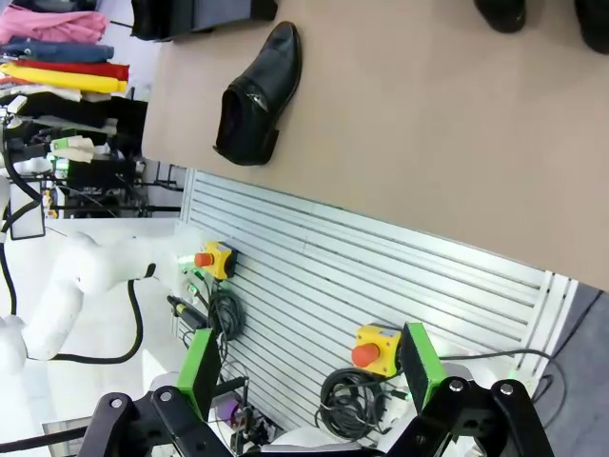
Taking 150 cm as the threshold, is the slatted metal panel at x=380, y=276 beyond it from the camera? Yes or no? No
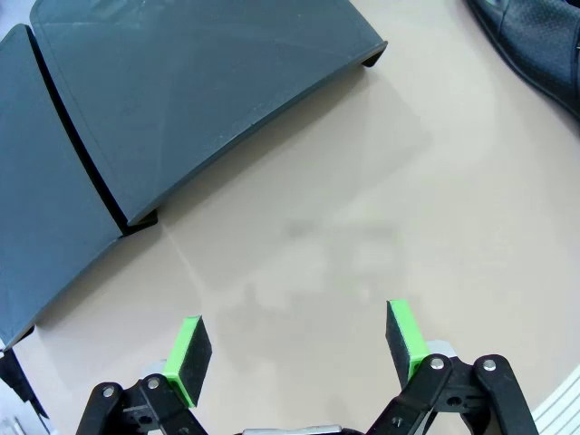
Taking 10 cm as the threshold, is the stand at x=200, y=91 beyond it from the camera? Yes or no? Yes
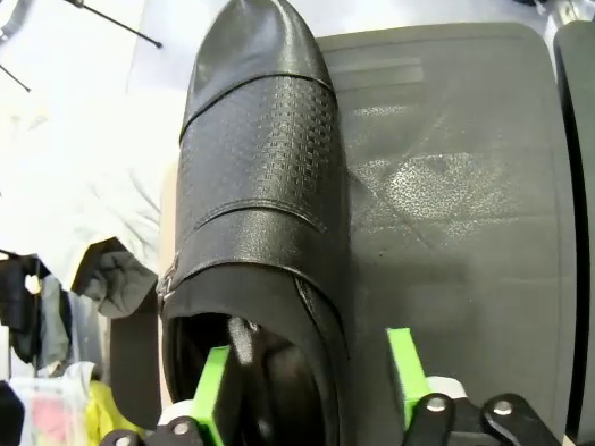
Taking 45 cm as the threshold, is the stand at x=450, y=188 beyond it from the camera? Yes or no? No
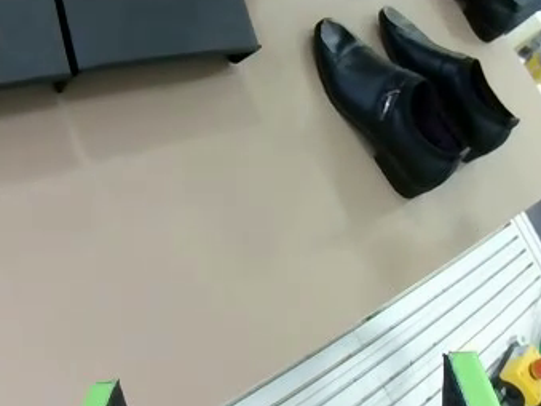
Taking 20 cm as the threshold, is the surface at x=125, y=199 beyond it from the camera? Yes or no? Yes
